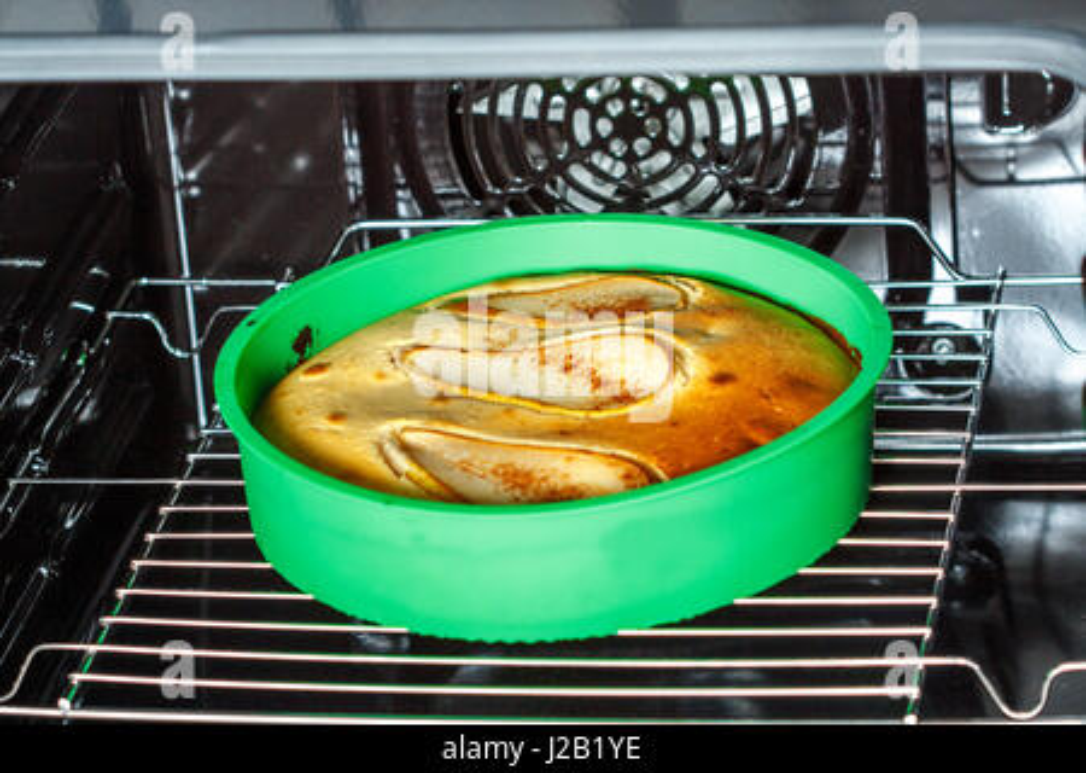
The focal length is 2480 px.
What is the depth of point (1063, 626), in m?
1.191
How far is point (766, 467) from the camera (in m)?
0.913
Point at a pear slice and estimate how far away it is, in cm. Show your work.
Position in the image: (508, 467)
Endpoints: (384, 457), (660, 479)
Size in pixels = sqrt((660 - 384)**2 + (479 - 457)**2) = 277 px
True size ~ 10.7 cm
Depth = focal length * true size / size in pixels = 2480 * 10.7 / 277 = 95.8 cm
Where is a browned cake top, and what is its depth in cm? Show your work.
Position in the image: (556, 390)
Endpoints: (257, 419), (850, 361)
Size in pixels = sqrt((850 - 257)**2 + (419 - 361)**2) = 596 px
True size ~ 24.4 cm
Depth = focal length * true size / size in pixels = 2480 * 24.4 / 596 = 101.5 cm
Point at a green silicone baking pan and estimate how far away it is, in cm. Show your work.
Position in the image: (582, 535)
Endpoints: (244, 472), (867, 428)
Size in pixels = sqrt((867 - 244)**2 + (472 - 428)**2) = 625 px
True size ~ 23.3 cm
Depth = focal length * true size / size in pixels = 2480 * 23.3 / 625 = 92.5 cm
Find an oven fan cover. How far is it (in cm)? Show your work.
Position in the image: (638, 148)
Endpoints: (401, 138), (870, 148)
Size in pixels = sqrt((870 - 401)**2 + (148 - 138)**2) = 469 px
True size ~ 23.4 cm
Depth = focal length * true size / size in pixels = 2480 * 23.4 / 469 = 123.7 cm
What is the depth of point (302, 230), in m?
1.285
